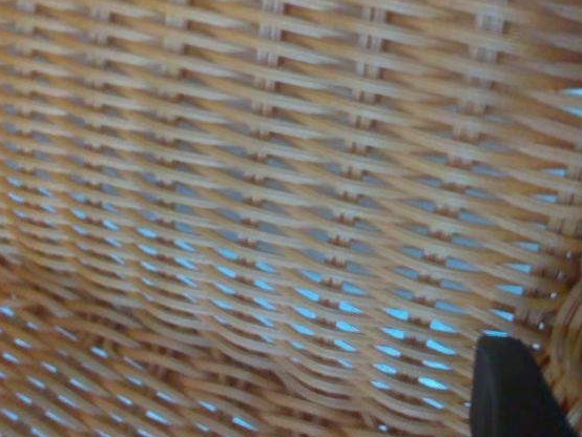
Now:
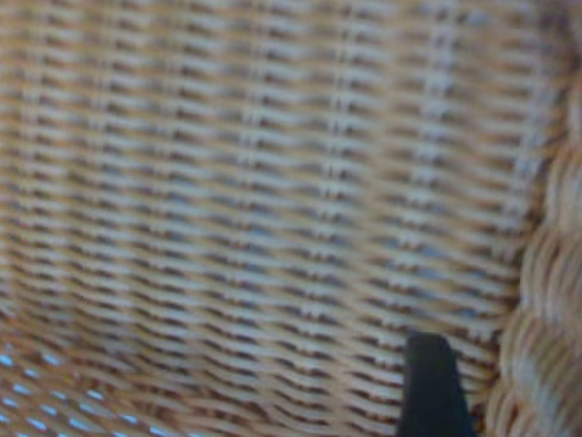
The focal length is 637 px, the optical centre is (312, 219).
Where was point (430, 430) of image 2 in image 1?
on the gripper
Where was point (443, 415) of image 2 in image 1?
on the gripper
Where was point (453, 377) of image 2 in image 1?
on the gripper
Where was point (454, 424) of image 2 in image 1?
on the gripper
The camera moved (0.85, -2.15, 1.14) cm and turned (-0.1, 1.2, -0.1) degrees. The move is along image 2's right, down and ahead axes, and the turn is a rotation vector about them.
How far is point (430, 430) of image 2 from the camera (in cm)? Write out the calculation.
In image 1: it moves with the camera, so can't triangulate
Depth ≈ 9.0 cm
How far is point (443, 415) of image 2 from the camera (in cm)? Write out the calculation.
In image 1: it moves with the camera, so can't triangulate
Depth ≈ 9.3 cm
